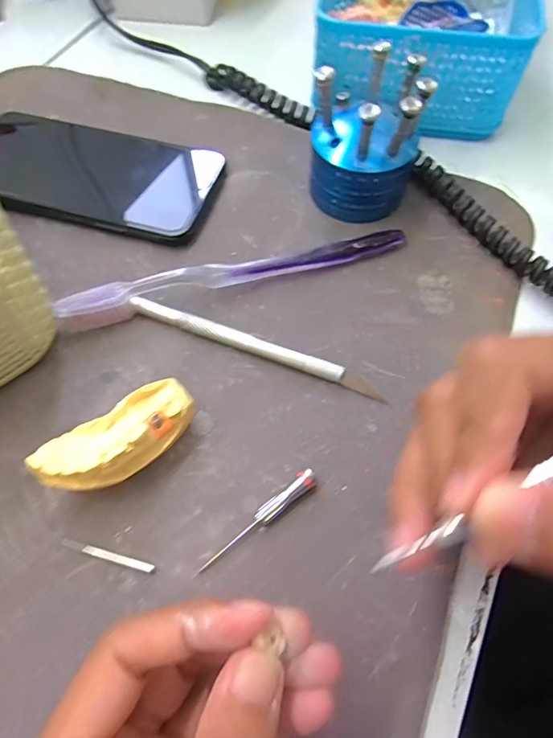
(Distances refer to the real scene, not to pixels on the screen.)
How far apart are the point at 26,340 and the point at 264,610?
0.516 ft

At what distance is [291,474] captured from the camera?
0.204m

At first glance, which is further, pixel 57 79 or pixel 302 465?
pixel 57 79

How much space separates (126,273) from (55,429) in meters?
0.094

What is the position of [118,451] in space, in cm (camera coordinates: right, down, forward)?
(-6.2, 3.3, 18.2)

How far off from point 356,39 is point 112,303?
0.205m

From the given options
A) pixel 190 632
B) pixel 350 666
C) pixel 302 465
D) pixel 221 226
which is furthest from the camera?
pixel 221 226

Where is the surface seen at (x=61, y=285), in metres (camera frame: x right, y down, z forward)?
(-0.118, -0.046, 0.252)

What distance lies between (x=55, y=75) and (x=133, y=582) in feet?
1.170

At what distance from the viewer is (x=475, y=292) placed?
24.9cm

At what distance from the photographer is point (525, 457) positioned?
145mm

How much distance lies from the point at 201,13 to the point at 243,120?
13.5 cm

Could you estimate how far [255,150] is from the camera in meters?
0.299

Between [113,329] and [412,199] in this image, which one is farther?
[412,199]

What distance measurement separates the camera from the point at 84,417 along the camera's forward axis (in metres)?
0.215

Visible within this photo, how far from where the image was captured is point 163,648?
0.417 ft

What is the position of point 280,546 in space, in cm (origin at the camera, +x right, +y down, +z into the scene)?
(0.2, 7.4, 19.1)

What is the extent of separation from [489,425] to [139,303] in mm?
181

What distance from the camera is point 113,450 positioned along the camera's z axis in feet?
0.596

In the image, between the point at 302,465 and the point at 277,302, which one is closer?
the point at 302,465

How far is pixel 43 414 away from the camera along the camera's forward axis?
21.8 centimetres

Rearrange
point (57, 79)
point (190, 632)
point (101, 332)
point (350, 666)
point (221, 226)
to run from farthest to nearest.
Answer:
point (57, 79) > point (221, 226) > point (101, 332) > point (350, 666) > point (190, 632)

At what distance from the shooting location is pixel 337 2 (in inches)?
13.76
